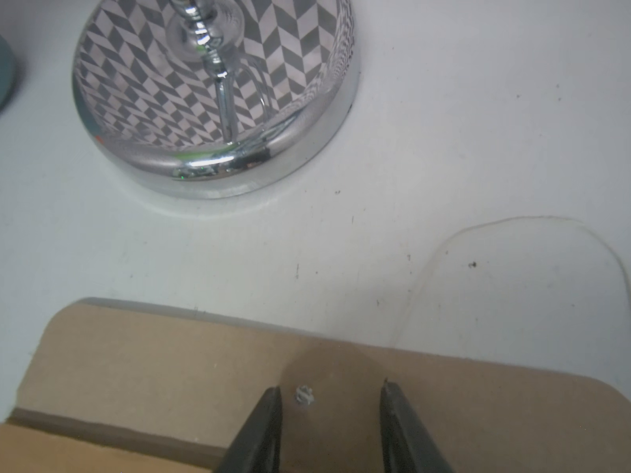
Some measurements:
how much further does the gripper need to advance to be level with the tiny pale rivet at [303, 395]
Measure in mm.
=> 7 mm
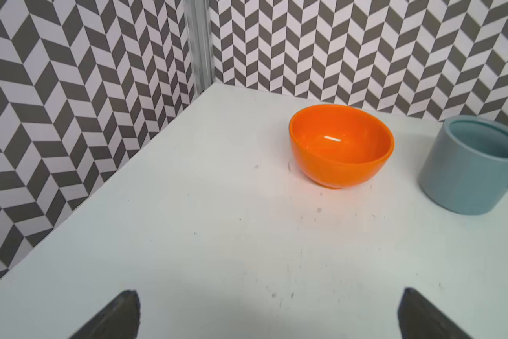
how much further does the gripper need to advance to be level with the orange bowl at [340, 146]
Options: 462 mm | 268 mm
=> 268 mm
